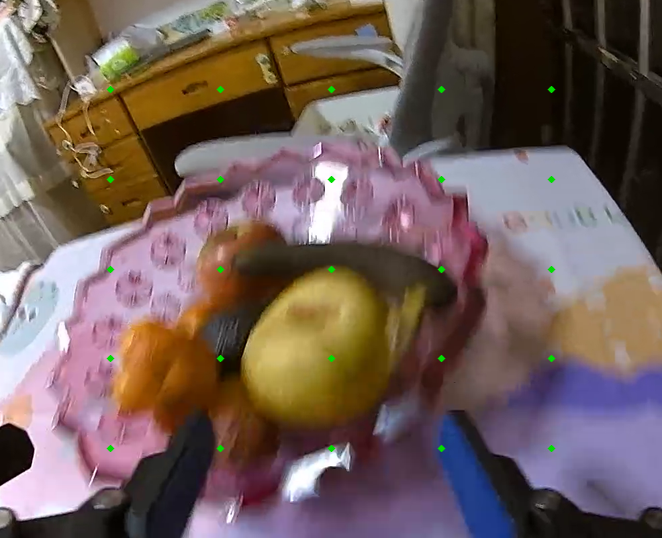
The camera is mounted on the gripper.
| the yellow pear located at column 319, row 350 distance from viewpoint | 154 mm |
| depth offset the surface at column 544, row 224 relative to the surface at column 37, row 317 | -93 mm |
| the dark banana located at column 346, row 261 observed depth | 209 mm |
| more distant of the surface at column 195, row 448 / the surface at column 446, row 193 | The surface at column 446, row 193 |
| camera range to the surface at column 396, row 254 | 201 mm |
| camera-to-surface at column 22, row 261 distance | 1374 mm |
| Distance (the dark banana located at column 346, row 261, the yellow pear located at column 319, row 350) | 66 mm |
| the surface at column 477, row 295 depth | 174 mm |
